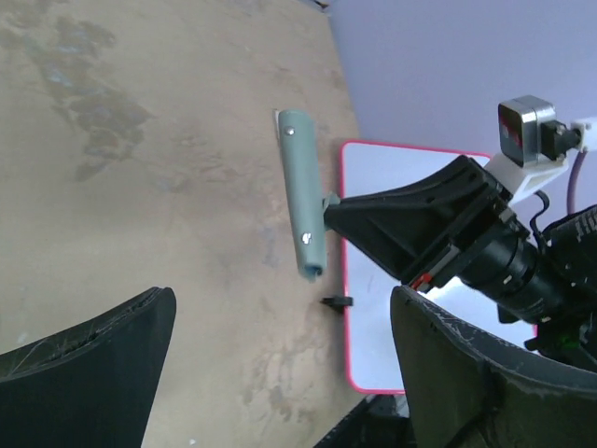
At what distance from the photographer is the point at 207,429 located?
1.312ft

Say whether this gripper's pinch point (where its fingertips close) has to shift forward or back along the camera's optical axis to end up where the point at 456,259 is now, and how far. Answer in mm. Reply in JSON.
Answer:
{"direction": "forward", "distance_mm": 135}

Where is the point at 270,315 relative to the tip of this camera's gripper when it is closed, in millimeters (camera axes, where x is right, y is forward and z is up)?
(-29, 356, -89)

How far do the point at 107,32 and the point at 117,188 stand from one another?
6.70 inches

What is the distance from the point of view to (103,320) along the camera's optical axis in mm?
103

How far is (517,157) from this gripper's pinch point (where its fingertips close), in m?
0.217

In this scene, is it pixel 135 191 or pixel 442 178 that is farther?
pixel 135 191

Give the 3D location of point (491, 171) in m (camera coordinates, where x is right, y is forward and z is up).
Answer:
(0.144, 0.298, 0.039)

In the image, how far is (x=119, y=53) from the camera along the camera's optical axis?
424 mm

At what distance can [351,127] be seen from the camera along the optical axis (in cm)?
79.5

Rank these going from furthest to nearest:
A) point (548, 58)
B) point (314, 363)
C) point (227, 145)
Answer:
point (548, 58) → point (314, 363) → point (227, 145)

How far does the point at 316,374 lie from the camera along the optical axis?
54.6 centimetres

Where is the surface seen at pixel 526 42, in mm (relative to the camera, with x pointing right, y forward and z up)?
(378, 658, 301)

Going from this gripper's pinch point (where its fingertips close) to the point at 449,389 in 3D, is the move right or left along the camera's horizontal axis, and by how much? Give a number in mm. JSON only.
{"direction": "right", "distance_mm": 41}

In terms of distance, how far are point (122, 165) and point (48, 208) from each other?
8.4 cm

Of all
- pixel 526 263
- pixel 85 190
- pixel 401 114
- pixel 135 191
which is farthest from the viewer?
pixel 401 114

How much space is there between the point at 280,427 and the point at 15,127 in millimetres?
412

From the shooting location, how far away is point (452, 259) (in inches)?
11.21

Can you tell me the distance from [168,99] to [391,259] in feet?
1.036

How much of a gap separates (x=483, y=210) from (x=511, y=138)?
0.054 m

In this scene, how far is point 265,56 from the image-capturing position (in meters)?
0.625

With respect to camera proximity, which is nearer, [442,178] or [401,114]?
[442,178]

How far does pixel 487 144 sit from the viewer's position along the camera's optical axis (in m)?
0.712

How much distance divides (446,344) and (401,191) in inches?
8.91

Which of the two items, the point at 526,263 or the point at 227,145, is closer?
the point at 526,263

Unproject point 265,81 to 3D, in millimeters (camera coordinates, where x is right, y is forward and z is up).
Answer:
(-50, 610, 216)

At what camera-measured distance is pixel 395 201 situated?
29.6 cm
